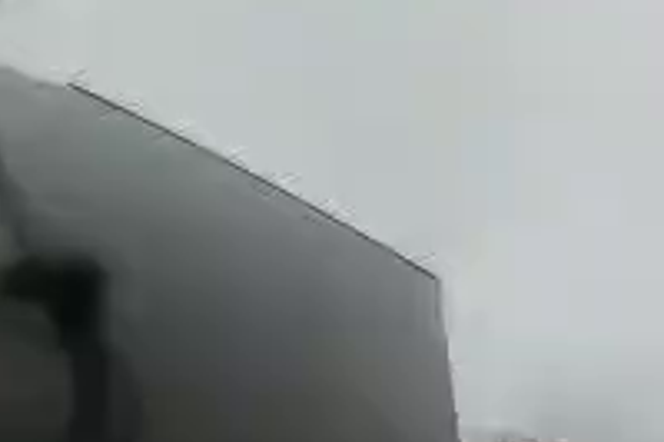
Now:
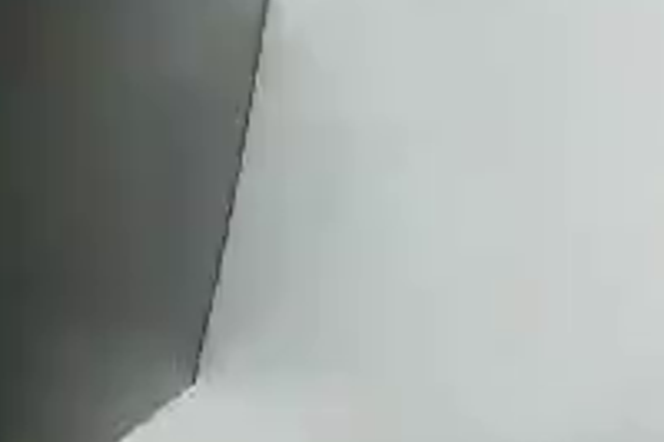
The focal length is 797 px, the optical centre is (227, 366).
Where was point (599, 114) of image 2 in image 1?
[430, 104]
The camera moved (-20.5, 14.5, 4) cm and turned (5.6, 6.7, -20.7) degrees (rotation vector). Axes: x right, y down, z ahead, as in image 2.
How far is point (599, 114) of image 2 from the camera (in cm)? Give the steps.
Match in image 1: (430, 104)
Lens distortion: small
Corrected for the turn = (430, 104) rotated by (-5.6, -6.7, 20.7) degrees = (393, 259)
Parallax in x = 393 − 599 = -206 px
Pixels from centre = 393 − 227 = 166 px
Depth = (focal length × move right − pixels from centre × move ahead) ÷ parallax = (797 × (-20.5) − 166 × 4) ÷ (-206) = (-16338.5 − 664) ÷ (-206) = -17002.5 ÷ (-206) = 82.5 cm
